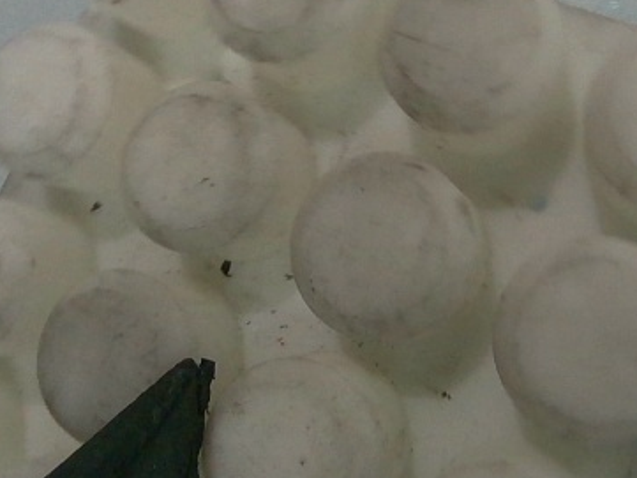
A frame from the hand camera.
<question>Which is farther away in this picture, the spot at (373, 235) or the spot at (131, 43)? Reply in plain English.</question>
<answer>The spot at (131, 43), it's more distant.</answer>
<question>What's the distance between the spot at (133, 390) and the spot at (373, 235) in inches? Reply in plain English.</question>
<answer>Looks like 1.6 inches.</answer>
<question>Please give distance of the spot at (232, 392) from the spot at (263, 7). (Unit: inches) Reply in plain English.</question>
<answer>Somewhere around 2.1 inches.</answer>
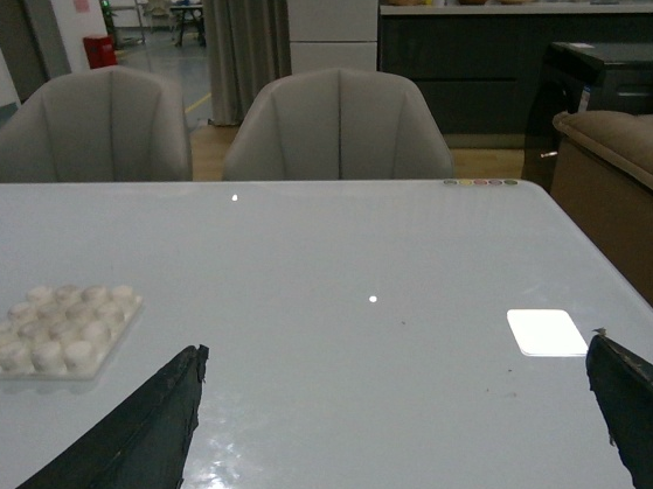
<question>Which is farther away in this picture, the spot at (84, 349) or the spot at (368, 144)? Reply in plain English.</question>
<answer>The spot at (368, 144), it's more distant.</answer>
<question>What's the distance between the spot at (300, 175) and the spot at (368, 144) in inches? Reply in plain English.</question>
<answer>Looks like 6.4 inches.</answer>
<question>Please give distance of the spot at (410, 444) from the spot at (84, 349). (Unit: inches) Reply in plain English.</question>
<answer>Somewhere around 12.6 inches.</answer>
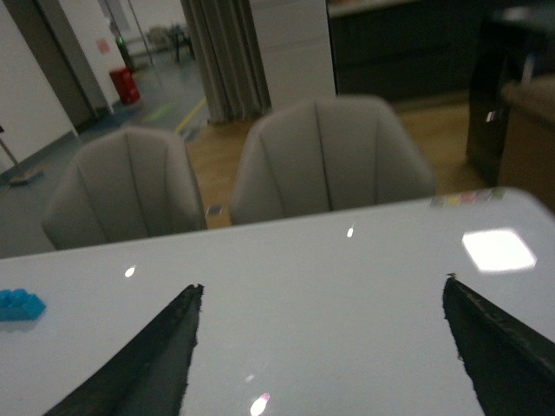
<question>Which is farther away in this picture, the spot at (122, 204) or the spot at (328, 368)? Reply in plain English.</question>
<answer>The spot at (122, 204), it's more distant.</answer>
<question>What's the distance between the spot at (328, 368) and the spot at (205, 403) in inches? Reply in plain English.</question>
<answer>Looks like 6.4 inches.</answer>
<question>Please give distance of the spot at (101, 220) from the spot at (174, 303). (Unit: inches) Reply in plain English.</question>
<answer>Somewhere around 41.8 inches.</answer>
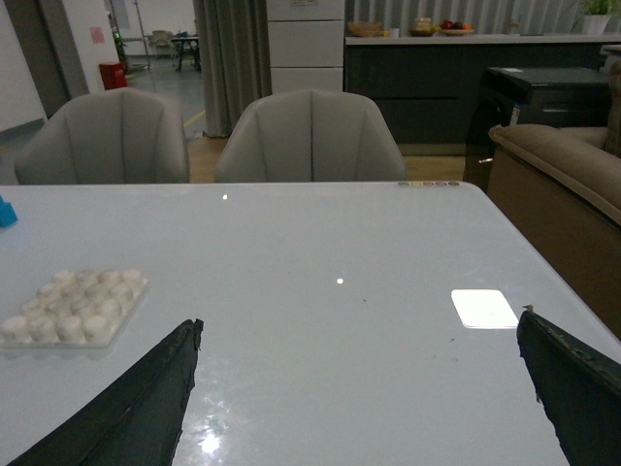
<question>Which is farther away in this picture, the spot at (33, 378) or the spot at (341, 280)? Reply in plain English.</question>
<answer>The spot at (341, 280), it's more distant.</answer>
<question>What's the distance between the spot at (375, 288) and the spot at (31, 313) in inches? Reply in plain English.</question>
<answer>Looks like 17.4 inches.</answer>
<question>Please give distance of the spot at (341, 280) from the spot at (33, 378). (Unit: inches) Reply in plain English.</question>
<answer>Somewhere around 15.3 inches.</answer>
